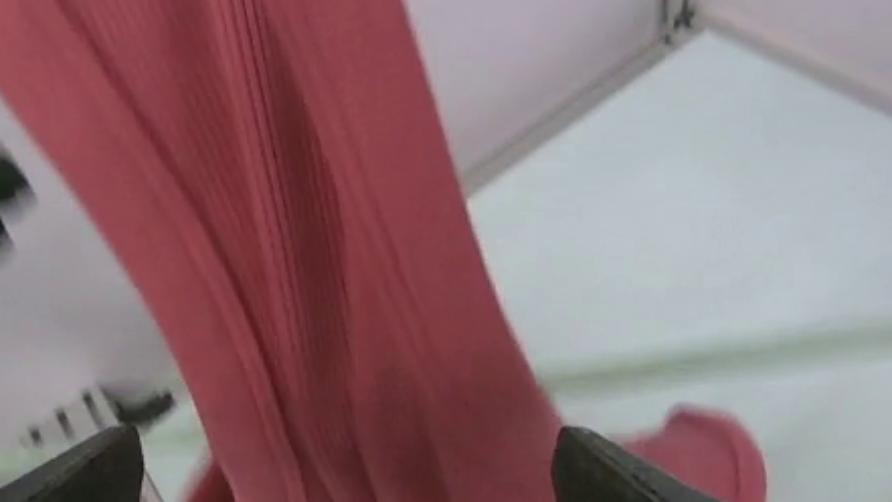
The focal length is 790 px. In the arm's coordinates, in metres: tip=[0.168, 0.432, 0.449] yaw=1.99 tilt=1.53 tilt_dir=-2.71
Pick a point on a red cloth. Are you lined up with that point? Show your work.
Red cloth: pixel (191, 29)
Going straight down, the gripper lands at: (359, 472)
Gap right in the picture ≈ -0.002 m
Gap up in the picture ≈ 0.032 m
Picture right, in the arm's axes = (cos(yaw), sin(yaw)) = (cos(1.99), sin(1.99)) = (-0.407, 0.913)
Picture up, in the arm's axes = (-sin(yaw), cos(yaw)) = (-0.913, -0.407)
Move = gap right · picture right + gap up · picture up = -0.002 · (-0.407, 0.913) + 0.032 · (-0.913, -0.407) = (-0.028, -0.015) m
Target = tip + move = (0.168, 0.432) + (-0.028, -0.015) = (0.140, 0.417) m
Length of the move = √((-0.028)² + (-0.015)²) = 0.032 m
Lined up (within 0.02 m)? 0.032 ≥ 0.02, so no
